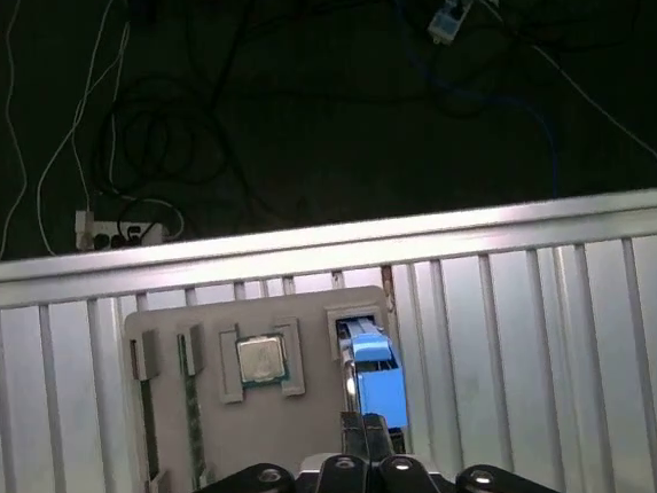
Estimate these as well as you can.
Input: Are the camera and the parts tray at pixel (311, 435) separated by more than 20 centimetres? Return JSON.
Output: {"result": true}
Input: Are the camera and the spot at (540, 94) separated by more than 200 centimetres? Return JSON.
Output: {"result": false}
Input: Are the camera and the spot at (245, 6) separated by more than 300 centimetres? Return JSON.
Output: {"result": false}
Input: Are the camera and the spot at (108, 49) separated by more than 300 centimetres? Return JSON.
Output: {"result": false}
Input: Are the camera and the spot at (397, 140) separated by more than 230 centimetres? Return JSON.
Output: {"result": false}
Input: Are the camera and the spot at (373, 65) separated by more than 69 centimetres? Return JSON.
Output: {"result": true}
